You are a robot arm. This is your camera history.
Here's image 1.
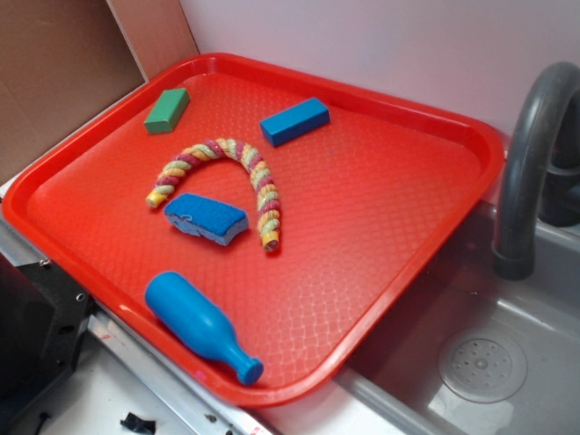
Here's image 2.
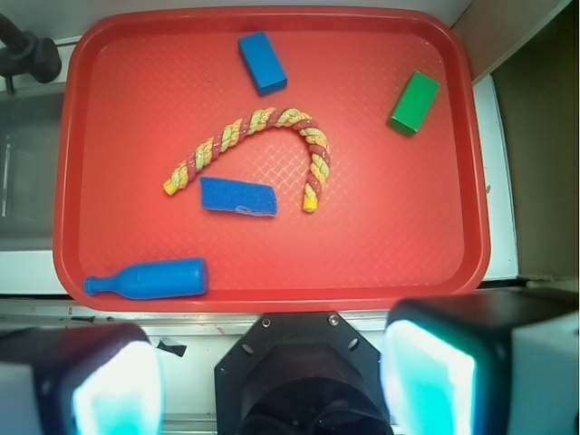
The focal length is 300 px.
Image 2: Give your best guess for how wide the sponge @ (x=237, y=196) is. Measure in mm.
28 mm
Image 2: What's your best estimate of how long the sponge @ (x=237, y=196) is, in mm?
67 mm
